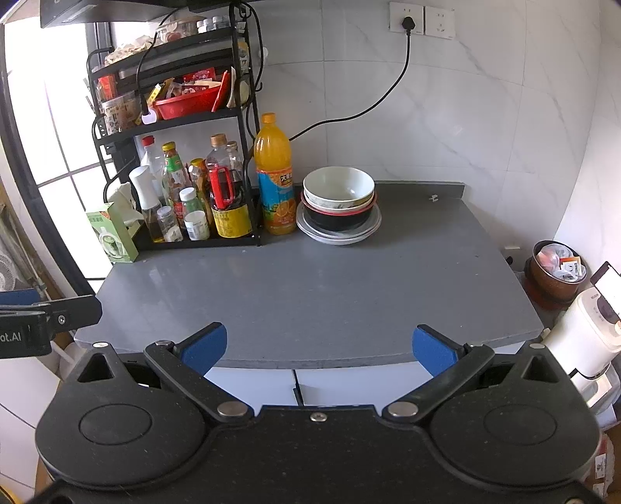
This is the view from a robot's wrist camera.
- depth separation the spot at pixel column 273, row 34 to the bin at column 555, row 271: 169mm
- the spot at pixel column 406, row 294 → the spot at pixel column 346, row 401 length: 272mm
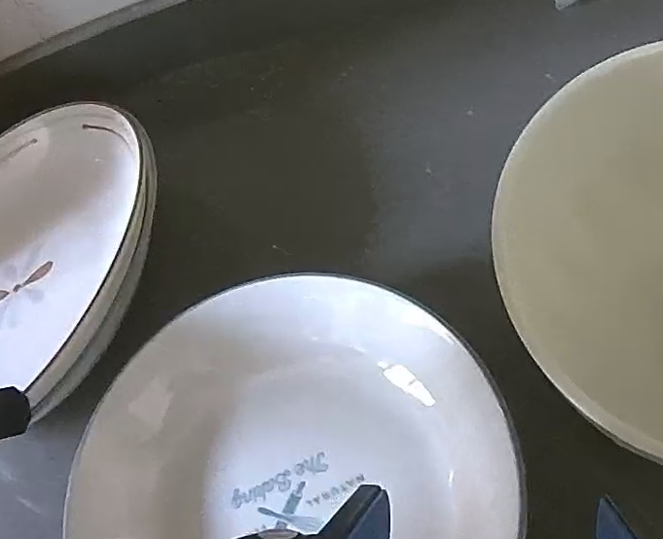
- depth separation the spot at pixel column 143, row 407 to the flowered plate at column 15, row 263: 75mm
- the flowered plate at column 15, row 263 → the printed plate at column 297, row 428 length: 193mm
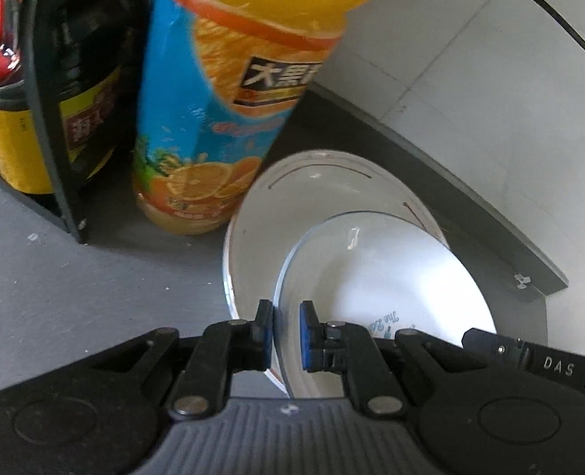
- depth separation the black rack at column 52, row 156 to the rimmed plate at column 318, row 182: 138mm
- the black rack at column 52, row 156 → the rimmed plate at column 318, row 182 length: 193mm
